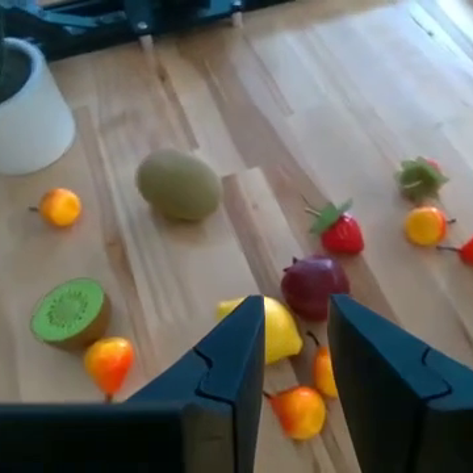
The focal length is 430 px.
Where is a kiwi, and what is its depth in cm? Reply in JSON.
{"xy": [71, 315], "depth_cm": 28.5}
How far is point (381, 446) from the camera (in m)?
0.072
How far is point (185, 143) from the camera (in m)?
0.405
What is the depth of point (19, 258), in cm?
34.6
